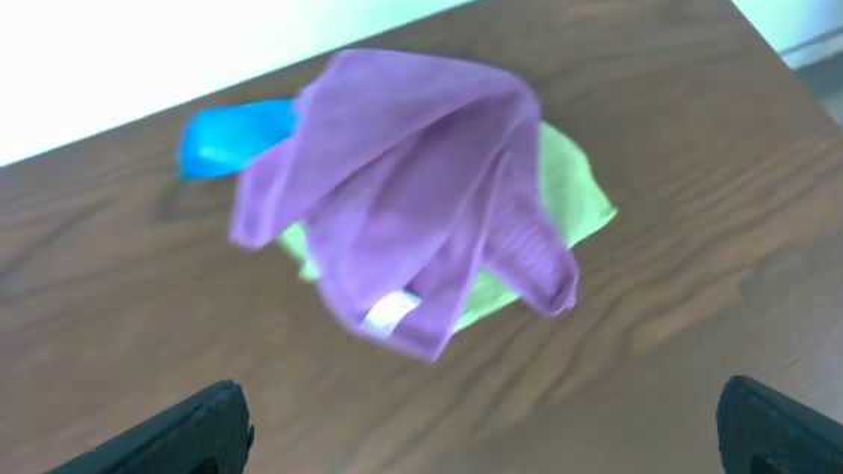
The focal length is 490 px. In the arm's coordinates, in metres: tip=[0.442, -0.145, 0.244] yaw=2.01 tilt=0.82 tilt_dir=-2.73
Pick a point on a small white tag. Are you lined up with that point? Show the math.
Small white tag: pixel (390, 310)
Going straight down, the gripper lands at: (465, 434)
Gap right in the image ≈ -0.052 m
Gap up in the image ≈ 0.076 m
Image right, in the arm's axes = (cos(yaw), sin(yaw)) = (cos(2.01), sin(2.01)) = (-0.425, 0.905)
Image up, in the arm's axes = (-sin(yaw), cos(yaw)) = (-0.905, -0.425)
Move = gap right × image right + gap up × image up = -0.052 × (-0.425, 0.905) + 0.076 × (-0.905, -0.425) = (-0.047, -0.079) m
Target = tip + move = (0.442, -0.145) + (-0.047, -0.079) = (0.395, -0.224) m
Distance to move = √((-0.047)² + (-0.079)²) = 0.092 m
Lined up (within 0.02 m)? 0.092 ≥ 0.02, so no
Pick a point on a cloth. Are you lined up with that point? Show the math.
Cloth: pixel (399, 172)
Going straight down, the gripper lands at: (465, 434)
Gap right in the image ≈ -0.044 m
Gap up in the image ≈ 0.155 m
Image right, in the arm's axes = (cos(yaw), sin(yaw)) = (cos(2.01), sin(2.01)) = (-0.425, 0.905)
Image up, in the arm's axes = (-sin(yaw), cos(yaw)) = (-0.905, -0.425)
Move = gap right × image right + gap up × image up = -0.044 × (-0.425, 0.905) + 0.155 × (-0.905, -0.425) = (-0.122, -0.106) m
Target = tip + move = (0.442, -0.145) + (-0.122, -0.106) = (0.320, -0.251) m
Distance to move = √((-0.122)² + (-0.106)²) = 0.162 m
Lined up (within 0.02 m)? 0.162 ≥ 0.02, so no
